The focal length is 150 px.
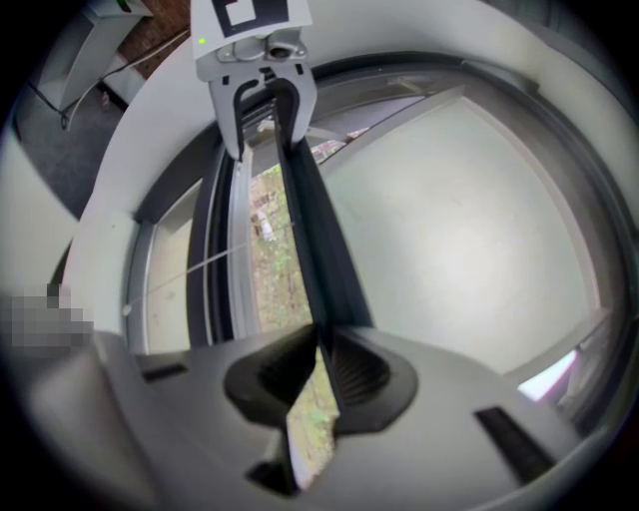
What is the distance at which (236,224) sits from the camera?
0.732 feet

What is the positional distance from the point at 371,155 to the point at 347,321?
52.7 centimetres

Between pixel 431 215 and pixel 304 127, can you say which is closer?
pixel 304 127

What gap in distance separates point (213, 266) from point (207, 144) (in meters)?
0.450

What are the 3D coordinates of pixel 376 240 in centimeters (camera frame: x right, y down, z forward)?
(14.8, -3.3, 39.6)

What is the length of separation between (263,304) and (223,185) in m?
1.462

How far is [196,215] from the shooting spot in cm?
22.6

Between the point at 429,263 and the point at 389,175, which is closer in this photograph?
the point at 429,263

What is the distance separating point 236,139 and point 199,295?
193 mm

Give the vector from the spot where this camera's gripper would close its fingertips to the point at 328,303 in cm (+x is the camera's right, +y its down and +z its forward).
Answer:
(1.2, -1.1, 1.1)

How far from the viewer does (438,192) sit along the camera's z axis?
31.4 centimetres

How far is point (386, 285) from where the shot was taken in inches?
14.19

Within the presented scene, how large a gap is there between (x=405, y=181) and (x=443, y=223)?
6.20 inches

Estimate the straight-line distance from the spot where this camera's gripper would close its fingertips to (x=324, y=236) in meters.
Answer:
0.072

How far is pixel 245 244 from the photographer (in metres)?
0.285

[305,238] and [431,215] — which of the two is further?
[431,215]

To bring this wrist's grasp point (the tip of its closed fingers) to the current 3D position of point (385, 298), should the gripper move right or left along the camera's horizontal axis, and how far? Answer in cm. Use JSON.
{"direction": "right", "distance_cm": 16.8}

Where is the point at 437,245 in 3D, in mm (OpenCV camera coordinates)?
(272, -16, 305)

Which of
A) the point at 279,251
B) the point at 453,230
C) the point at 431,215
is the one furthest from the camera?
the point at 279,251

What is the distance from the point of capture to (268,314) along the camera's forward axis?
1431mm

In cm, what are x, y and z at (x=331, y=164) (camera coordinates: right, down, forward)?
(3.4, -32.4, 50.8)

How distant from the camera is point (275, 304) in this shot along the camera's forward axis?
1.521 meters

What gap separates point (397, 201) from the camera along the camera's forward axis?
0.376 meters

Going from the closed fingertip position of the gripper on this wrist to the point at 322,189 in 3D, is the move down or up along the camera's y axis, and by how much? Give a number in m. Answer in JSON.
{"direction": "up", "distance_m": 0.115}

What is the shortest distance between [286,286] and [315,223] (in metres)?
1.641

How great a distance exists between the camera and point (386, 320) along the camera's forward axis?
34.5 centimetres

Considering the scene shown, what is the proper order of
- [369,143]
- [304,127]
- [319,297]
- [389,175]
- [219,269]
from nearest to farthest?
1. [319,297]
2. [304,127]
3. [219,269]
4. [389,175]
5. [369,143]
